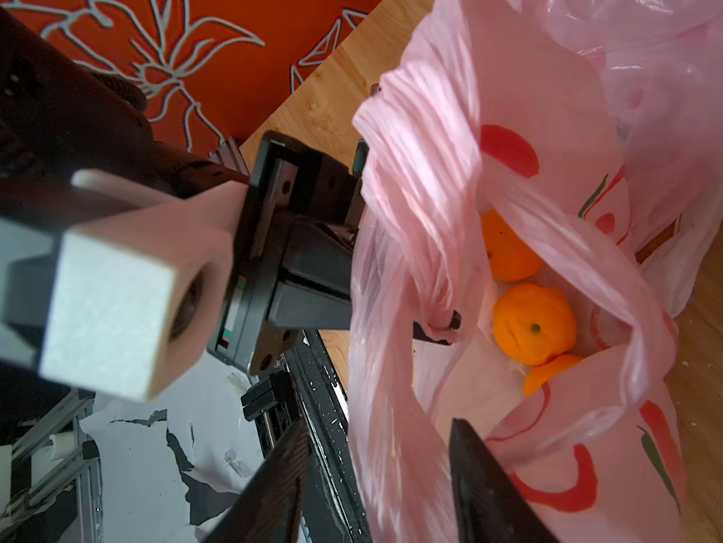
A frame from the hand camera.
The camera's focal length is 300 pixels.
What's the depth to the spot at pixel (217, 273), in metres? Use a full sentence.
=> Looking through the camera, the spot at pixel (217, 273) is about 0.087 m away.
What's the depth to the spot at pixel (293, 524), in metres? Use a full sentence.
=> Looking through the camera, the spot at pixel (293, 524) is about 0.080 m away.
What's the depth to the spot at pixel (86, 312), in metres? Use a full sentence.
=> Looking through the camera, the spot at pixel (86, 312) is about 0.064 m away.
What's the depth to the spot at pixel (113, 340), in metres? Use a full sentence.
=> Looking through the camera, the spot at pixel (113, 340) is about 0.065 m away.
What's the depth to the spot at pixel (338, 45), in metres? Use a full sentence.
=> Looking through the camera, the spot at pixel (338, 45) is about 0.554 m away.
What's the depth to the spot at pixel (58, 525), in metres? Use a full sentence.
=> Looking through the camera, the spot at pixel (58, 525) is about 0.610 m away.
